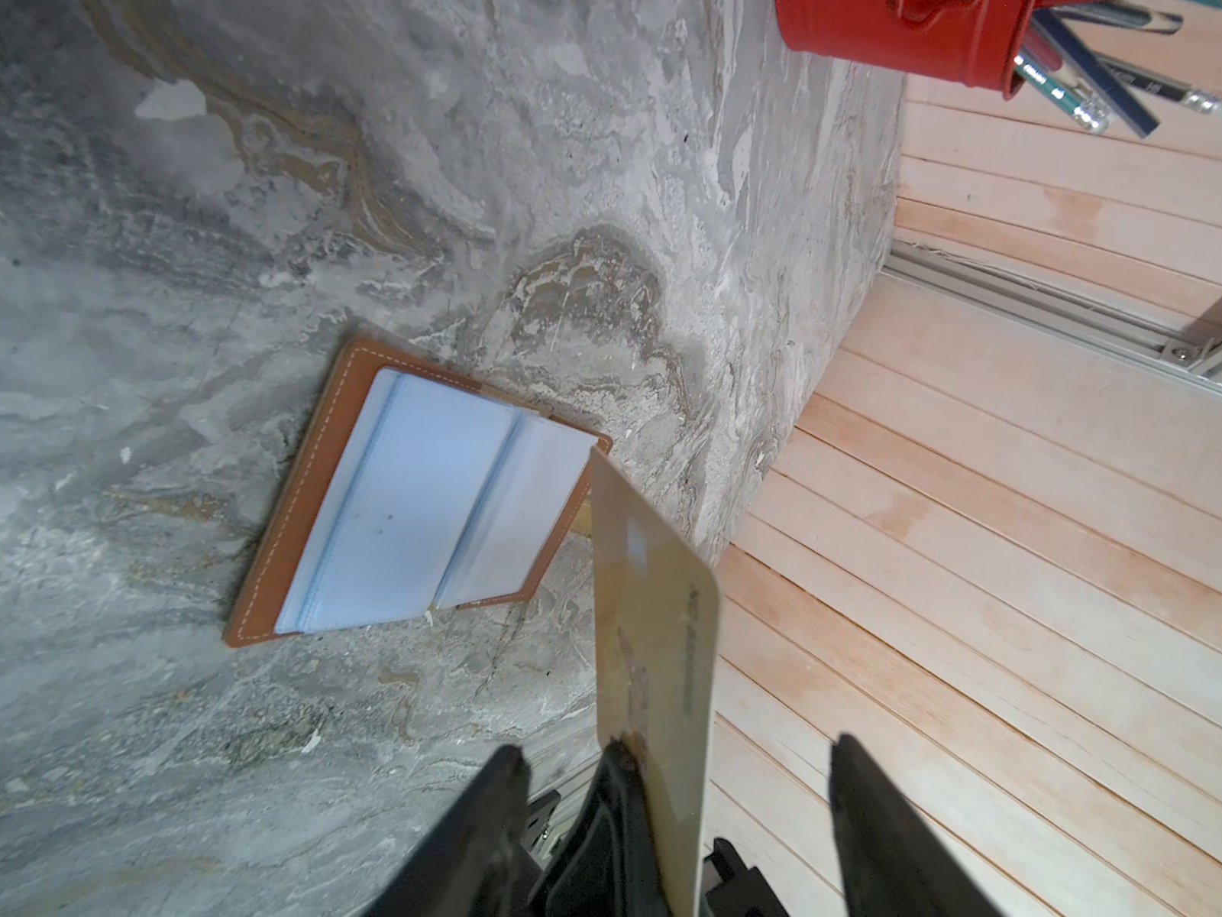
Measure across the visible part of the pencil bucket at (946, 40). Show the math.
Actual size ≈ 11.2 cm
Edges: (793, 48), (1019, 48)
Size in the image = 1019 − 793 = 226 px
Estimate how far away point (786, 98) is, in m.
0.30
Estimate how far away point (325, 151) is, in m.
0.14
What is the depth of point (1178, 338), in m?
0.60
